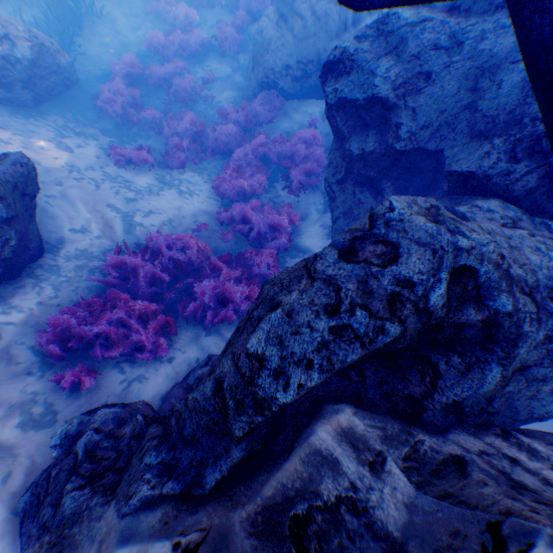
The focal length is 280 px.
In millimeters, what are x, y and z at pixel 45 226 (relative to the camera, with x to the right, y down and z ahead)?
(-4954, -1065, 5926)

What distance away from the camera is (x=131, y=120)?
9836 mm

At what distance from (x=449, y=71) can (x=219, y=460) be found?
5973mm

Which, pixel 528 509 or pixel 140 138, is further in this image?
pixel 140 138

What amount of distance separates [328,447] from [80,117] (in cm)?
1202

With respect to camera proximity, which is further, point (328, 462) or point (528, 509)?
point (328, 462)

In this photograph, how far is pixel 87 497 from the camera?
226 centimetres

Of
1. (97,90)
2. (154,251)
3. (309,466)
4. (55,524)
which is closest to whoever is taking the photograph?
(309,466)

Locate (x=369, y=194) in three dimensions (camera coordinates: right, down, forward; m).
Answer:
(1.87, -1.64, 5.56)

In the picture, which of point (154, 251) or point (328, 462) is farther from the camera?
point (154, 251)

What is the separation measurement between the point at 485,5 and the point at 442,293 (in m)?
5.22

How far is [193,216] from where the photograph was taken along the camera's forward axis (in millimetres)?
7414

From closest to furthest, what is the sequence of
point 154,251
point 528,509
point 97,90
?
1. point 528,509
2. point 154,251
3. point 97,90

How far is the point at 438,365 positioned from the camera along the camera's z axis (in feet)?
8.15

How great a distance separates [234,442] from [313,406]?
3.02 ft

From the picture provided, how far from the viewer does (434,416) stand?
8.07 ft

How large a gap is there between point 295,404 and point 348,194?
4.40 m

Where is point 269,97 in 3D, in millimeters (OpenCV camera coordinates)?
(-258, -6297, 9711)

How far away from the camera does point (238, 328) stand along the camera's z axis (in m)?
2.74

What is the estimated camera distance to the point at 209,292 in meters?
5.40

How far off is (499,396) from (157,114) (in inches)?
467

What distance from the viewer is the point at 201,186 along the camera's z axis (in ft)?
27.7

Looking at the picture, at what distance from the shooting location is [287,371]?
1.96 metres
